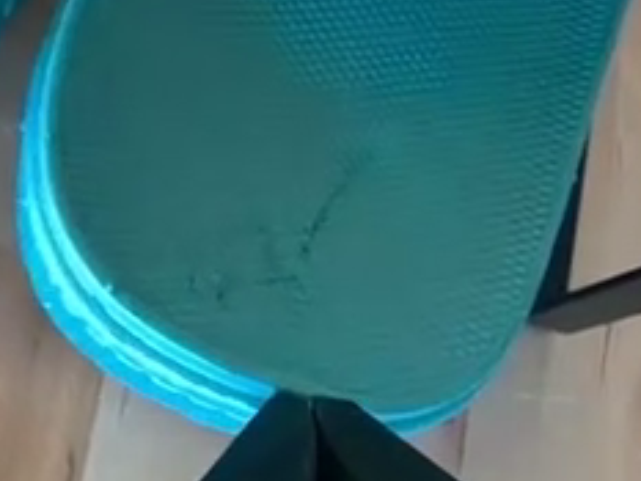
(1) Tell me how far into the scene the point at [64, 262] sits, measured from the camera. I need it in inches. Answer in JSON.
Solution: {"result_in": 4.5}
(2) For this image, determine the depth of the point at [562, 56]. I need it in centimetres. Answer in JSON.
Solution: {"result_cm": 14.4}
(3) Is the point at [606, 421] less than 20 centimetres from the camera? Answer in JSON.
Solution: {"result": true}
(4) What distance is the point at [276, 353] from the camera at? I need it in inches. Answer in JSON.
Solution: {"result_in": 4.6}
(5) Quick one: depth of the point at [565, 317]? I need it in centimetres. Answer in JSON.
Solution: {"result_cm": 15.7}
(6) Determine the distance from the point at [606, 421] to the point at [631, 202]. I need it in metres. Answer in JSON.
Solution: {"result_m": 0.044}
